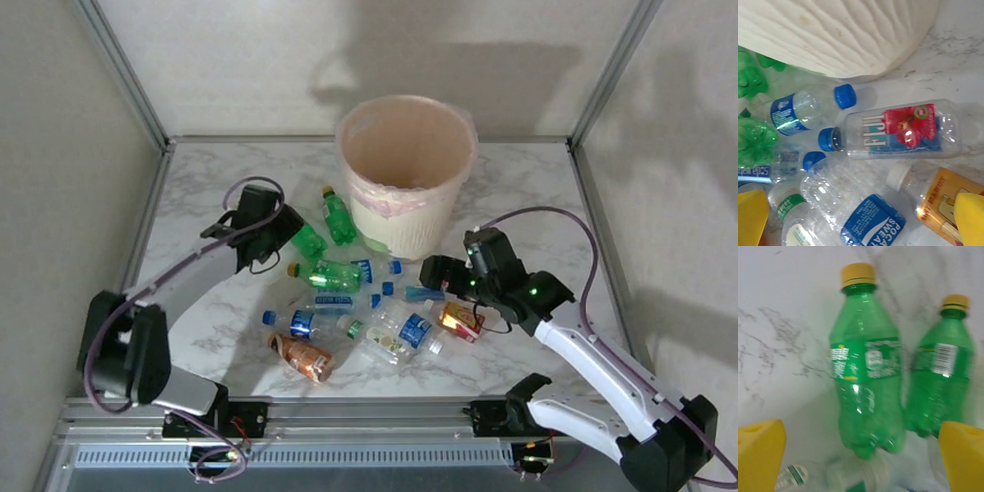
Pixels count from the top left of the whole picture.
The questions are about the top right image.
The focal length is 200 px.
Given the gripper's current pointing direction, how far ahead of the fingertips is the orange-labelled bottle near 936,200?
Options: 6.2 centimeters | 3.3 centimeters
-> 6.2 centimeters
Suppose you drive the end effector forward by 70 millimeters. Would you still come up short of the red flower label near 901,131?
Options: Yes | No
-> Yes
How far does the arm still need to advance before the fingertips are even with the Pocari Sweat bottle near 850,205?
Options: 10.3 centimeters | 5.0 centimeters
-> 10.3 centimeters
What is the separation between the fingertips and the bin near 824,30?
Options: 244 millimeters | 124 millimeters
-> 124 millimeters
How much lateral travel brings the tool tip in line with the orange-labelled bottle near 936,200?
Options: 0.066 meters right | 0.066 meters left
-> 0.066 meters right
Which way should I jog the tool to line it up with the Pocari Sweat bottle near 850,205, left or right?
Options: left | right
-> left
